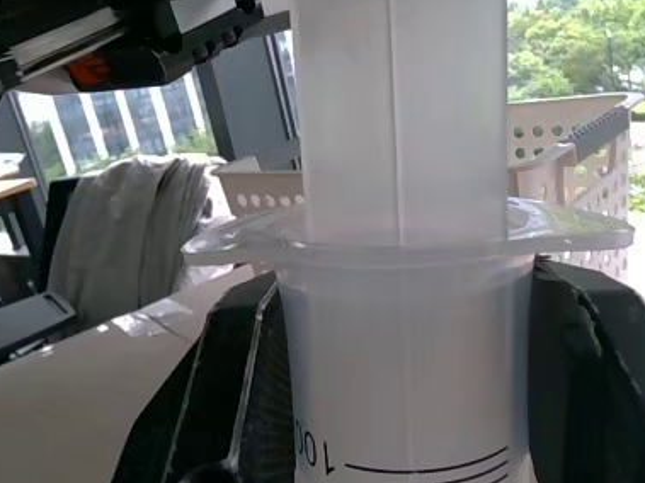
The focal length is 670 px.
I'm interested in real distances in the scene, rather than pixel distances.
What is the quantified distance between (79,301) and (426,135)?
946 mm

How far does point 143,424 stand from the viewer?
68 millimetres

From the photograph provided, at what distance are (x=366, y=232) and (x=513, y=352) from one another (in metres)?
0.025

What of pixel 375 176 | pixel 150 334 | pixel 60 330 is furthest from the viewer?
pixel 60 330

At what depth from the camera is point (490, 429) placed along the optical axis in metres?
0.085

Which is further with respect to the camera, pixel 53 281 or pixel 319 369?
pixel 53 281

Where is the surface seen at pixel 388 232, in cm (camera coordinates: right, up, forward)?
(0.8, 0.1, 8.2)

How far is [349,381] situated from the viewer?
0.084 m

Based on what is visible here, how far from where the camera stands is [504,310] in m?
0.083

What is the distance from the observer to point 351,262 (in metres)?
0.081

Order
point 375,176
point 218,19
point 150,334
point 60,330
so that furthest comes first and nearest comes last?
point 60,330 > point 150,334 > point 218,19 > point 375,176

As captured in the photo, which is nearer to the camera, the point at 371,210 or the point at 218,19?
the point at 371,210

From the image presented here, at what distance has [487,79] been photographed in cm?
8.0

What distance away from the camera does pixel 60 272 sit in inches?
38.13

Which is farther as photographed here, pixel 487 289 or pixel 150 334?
pixel 150 334

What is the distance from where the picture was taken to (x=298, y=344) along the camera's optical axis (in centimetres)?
8.8

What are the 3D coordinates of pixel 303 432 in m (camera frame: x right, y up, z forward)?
(-0.002, -0.026, 0.090)

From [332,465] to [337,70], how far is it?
0.051 metres

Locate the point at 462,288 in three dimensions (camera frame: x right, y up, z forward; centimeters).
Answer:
(1.7, -0.6, 8.1)

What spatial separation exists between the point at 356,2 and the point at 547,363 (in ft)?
0.158

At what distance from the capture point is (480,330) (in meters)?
0.082

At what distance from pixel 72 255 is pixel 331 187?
95.5 centimetres

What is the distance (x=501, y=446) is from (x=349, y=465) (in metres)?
0.020
